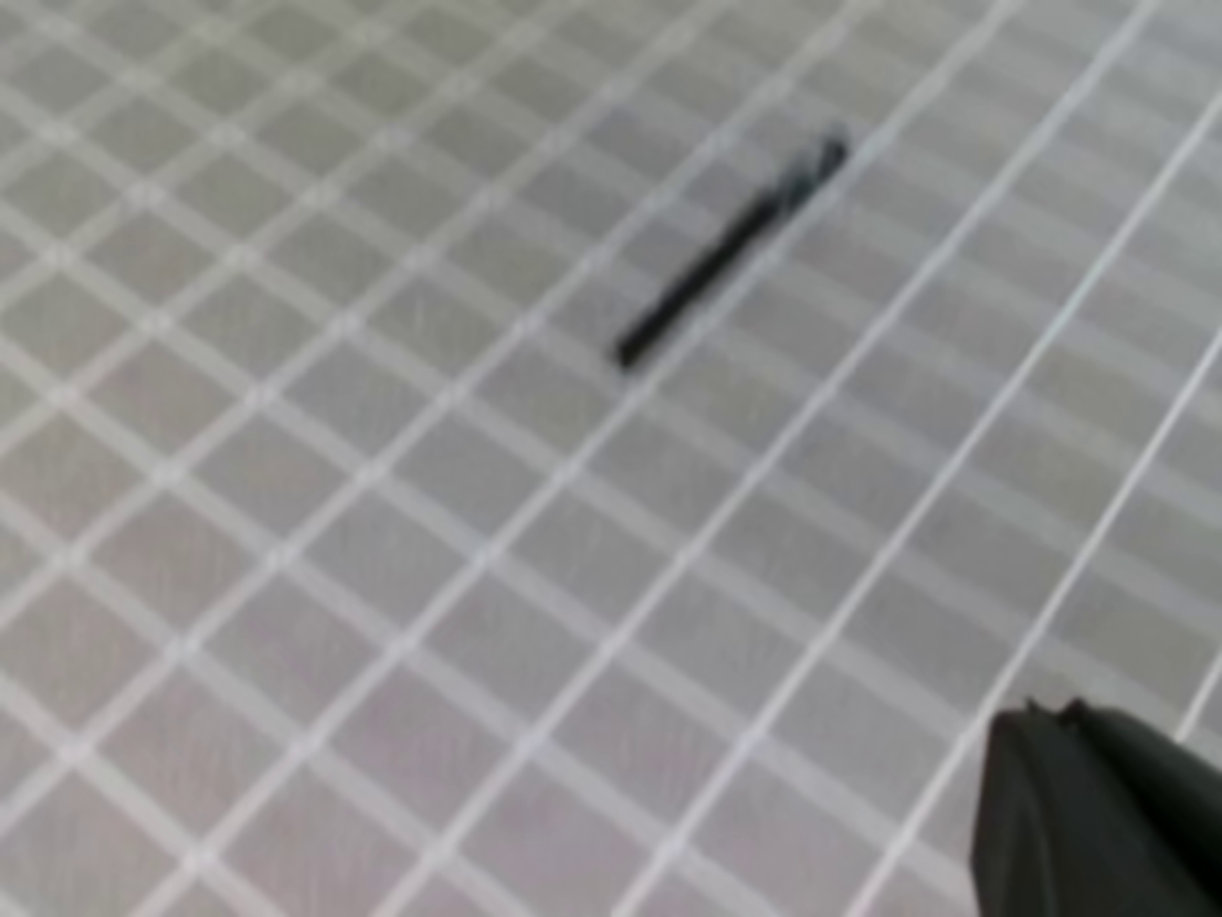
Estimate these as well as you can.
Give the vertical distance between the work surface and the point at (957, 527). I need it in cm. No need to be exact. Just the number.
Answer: 0
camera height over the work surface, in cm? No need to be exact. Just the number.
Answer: 32
